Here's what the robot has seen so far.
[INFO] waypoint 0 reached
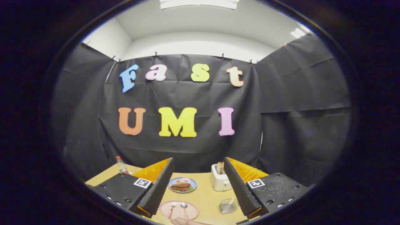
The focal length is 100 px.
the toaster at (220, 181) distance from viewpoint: 45cm.
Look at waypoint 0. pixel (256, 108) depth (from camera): 93cm.
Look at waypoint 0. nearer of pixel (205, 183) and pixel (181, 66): Pixel (205, 183).
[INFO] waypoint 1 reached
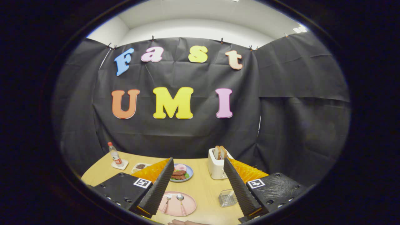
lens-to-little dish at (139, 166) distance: 50cm.
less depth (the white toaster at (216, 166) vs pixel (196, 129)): The white toaster at (216, 166).
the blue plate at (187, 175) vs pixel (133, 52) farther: Pixel (133, 52).
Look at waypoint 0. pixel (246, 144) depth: 91cm.
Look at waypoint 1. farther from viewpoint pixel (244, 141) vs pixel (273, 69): Pixel (244, 141).
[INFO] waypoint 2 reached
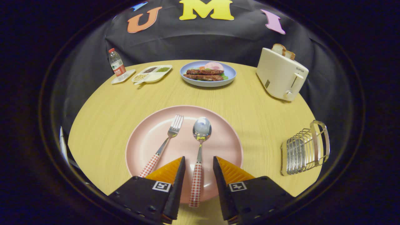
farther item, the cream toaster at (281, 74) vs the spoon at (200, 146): The cream toaster.
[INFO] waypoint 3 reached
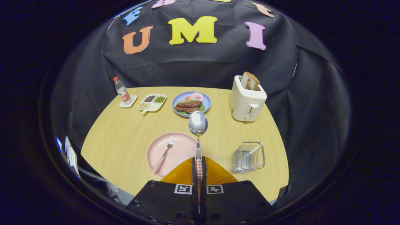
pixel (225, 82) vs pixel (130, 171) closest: Pixel (130, 171).
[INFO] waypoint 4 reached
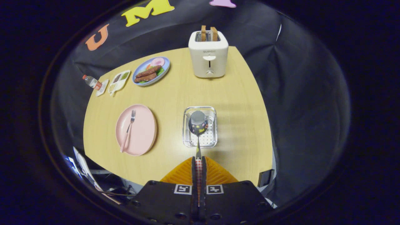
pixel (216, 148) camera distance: 29cm.
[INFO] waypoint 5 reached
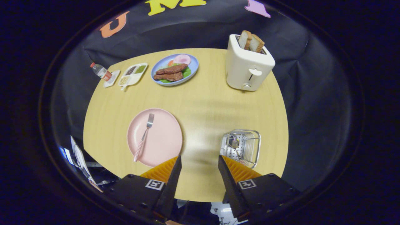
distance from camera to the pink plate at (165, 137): 29cm.
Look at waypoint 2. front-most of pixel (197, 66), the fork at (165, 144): The fork at (165, 144).
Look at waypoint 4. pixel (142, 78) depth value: 37cm.
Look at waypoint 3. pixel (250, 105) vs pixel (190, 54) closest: Pixel (250, 105).
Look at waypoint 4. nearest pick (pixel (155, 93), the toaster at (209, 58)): The toaster at (209, 58).
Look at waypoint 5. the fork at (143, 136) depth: 28cm.
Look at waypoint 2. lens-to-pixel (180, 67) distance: 42cm.
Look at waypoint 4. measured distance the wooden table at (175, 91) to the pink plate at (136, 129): 23cm.
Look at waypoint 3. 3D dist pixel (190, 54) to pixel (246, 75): 42cm.
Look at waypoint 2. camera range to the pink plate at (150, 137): 18cm.
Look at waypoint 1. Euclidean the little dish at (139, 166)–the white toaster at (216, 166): 52cm.
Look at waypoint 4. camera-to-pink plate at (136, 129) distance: 31cm.
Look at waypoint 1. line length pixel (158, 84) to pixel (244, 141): 101cm.
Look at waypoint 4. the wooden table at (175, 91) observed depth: 37cm.
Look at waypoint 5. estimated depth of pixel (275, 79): 37cm.
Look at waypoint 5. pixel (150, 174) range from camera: 8cm.
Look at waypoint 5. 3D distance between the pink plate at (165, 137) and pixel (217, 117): 18cm.
